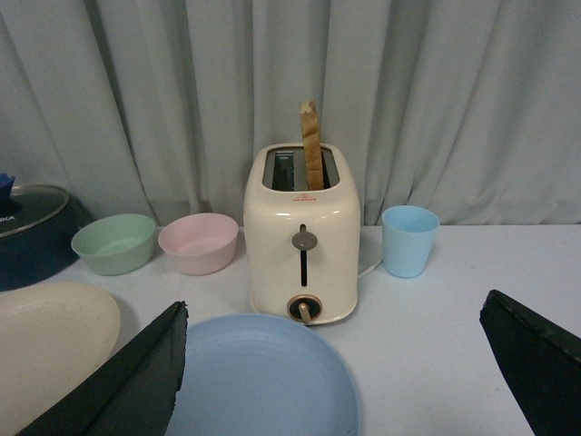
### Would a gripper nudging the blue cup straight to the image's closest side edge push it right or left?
Right

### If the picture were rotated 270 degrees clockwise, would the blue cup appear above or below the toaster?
Above

